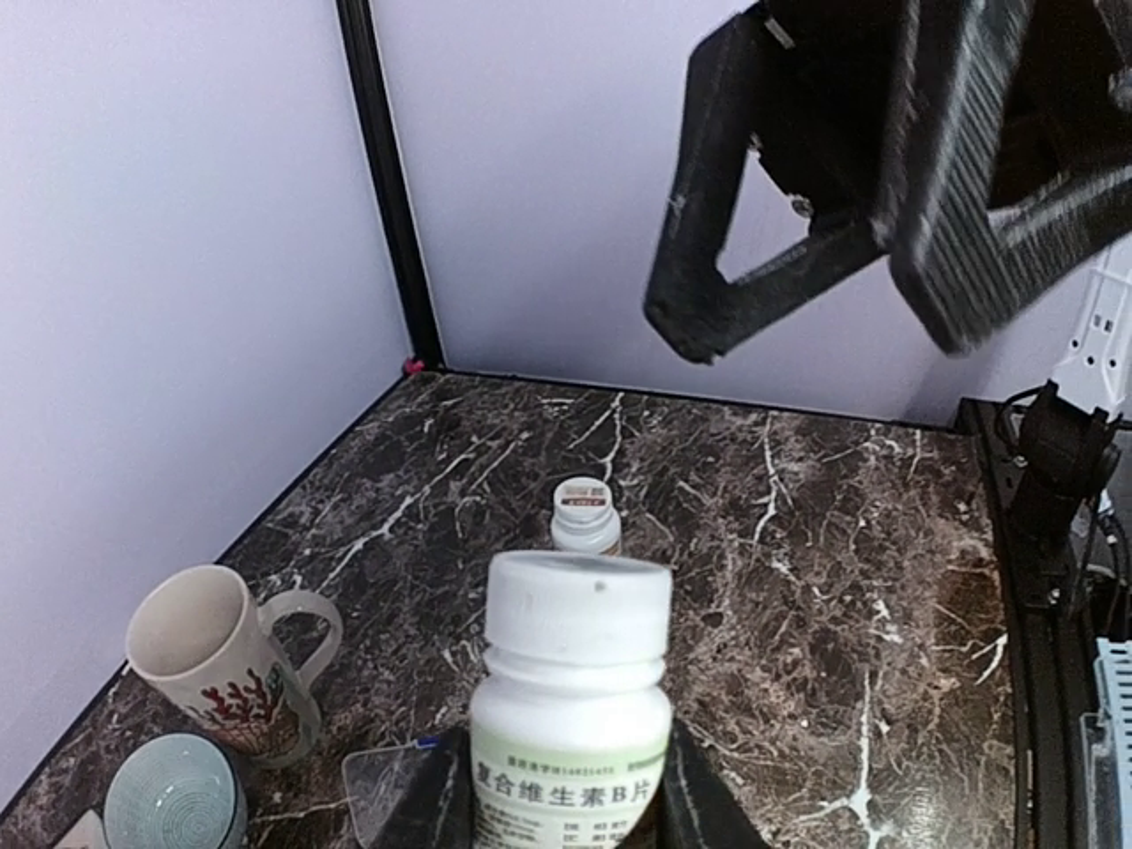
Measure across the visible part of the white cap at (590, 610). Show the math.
Real span ≈ 2.4 cm
Edges: (487, 602), (668, 616)
Span in the image = sqrt((668 - 487)^2 + (616 - 602)^2) = 182 px
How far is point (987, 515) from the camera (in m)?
0.459
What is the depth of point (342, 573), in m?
0.520
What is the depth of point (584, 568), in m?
0.075
